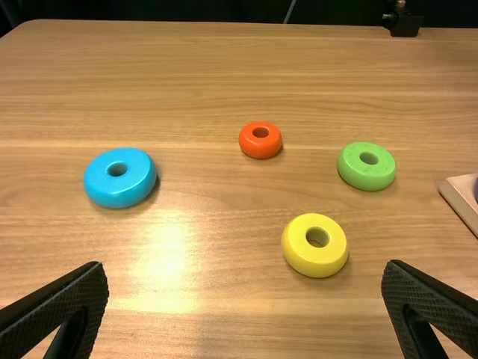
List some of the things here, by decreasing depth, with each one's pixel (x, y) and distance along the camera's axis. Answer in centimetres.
1. black clamp: [403, 18], 49.8 cm
2. red-orange ring: [262, 140], 28.4 cm
3. green ring: [365, 166], 26.2 cm
4. wooden board: [458, 191], 24.5 cm
5. blue ring: [119, 178], 24.4 cm
6. yellow ring: [308, 260], 19.8 cm

